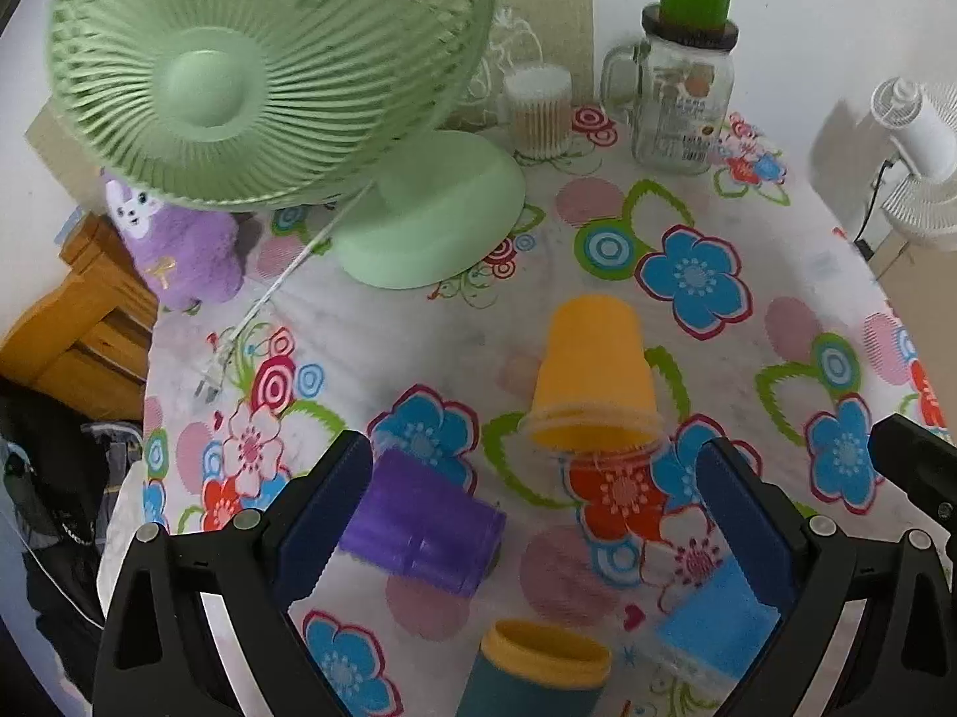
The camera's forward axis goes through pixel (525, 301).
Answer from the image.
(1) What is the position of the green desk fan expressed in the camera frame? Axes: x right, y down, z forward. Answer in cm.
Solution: -8.8, -8.6, 9.1
